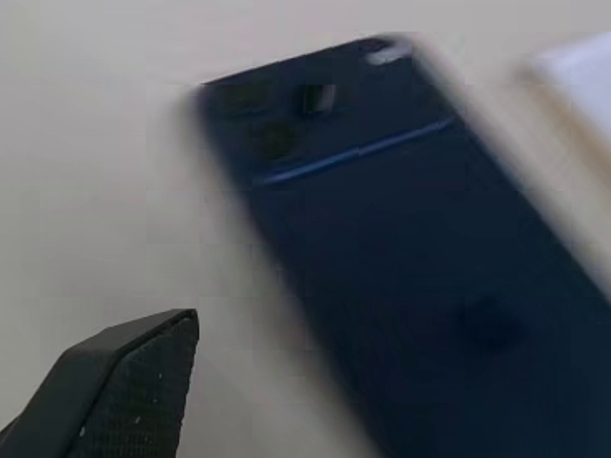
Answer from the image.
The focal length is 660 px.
> Find the depth of point (573, 166). I need it in cm. Just the number.
18.1
> In this picture, how far from the camera is point (591, 163), in cm? Just the number.
18.1
> Say the depth of point (211, 193). I need it in cm. Just the number.
17.8
> Let me know whether point (306, 190) is farther from the camera than 32cm.
No
> What's the spatial distance between point (573, 166) and point (359, 38), in cm? Just the number.
7.6
> Check which of point (359, 38) and point (515, 244) is farther from the camera.
point (359, 38)
> What distance is point (598, 53) from the camera at, in cm? Just the number.
20.8
